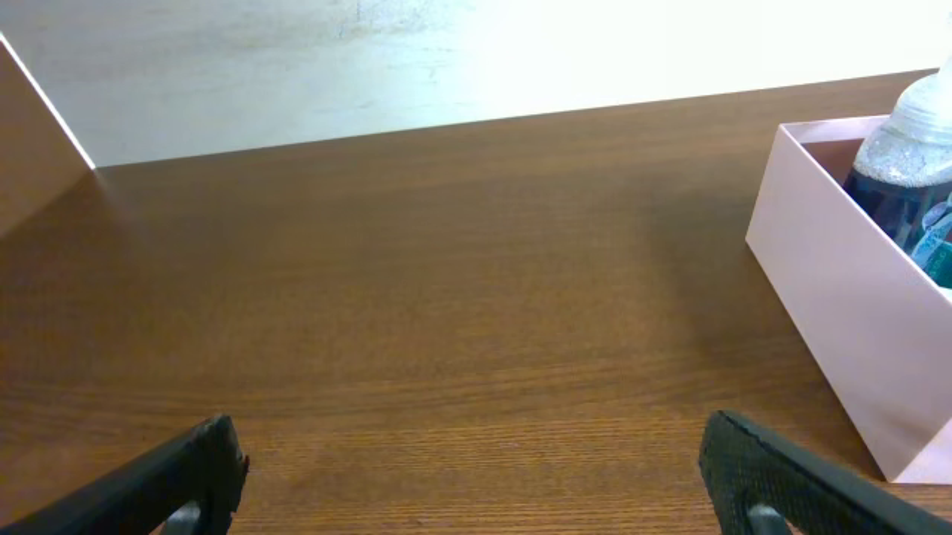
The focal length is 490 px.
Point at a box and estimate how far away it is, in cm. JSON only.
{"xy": [867, 306], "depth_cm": 22.7}
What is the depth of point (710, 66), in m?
0.56
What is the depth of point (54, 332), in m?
0.39
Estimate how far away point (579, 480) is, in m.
0.24
